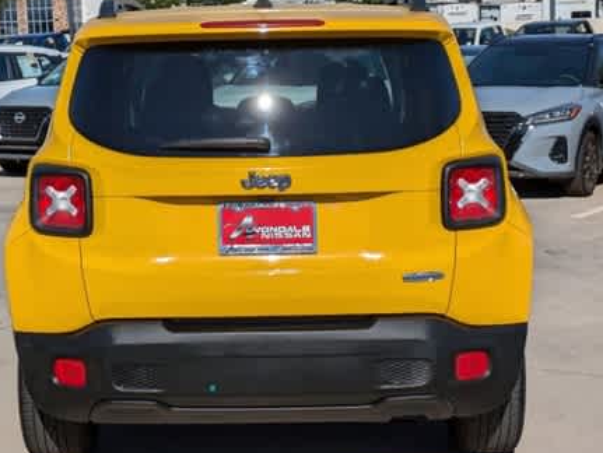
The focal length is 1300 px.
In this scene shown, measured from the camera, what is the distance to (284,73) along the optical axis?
4.39 meters

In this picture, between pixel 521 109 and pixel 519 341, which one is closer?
pixel 519 341

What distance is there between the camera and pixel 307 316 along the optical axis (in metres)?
4.26

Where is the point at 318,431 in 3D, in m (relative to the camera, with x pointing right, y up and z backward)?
(0.07, -0.87, -5.50)

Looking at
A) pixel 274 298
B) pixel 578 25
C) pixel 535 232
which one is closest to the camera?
pixel 274 298

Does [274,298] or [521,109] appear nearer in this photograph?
[274,298]

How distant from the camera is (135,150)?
4.29 m

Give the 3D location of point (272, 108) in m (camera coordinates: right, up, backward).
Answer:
(-0.10, 0.39, -4.34)

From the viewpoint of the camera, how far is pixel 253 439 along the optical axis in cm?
539

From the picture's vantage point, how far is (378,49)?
4467 millimetres

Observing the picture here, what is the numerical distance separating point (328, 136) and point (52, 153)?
36.8 inches

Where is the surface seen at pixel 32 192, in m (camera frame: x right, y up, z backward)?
(-0.92, 0.12, -4.40)

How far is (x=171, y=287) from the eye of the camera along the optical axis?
4209 millimetres

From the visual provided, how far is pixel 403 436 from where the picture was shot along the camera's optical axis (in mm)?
5419

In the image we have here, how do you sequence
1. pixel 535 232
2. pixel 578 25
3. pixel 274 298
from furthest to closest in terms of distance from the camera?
pixel 578 25
pixel 535 232
pixel 274 298

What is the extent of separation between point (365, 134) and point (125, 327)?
3.35ft

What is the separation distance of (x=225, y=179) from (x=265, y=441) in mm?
1549

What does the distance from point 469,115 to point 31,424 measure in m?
2.01

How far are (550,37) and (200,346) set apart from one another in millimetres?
10675

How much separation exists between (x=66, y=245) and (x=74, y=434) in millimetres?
979

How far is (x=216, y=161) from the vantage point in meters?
4.25

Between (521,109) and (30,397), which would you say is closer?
(30,397)

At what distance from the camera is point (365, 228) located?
4271mm
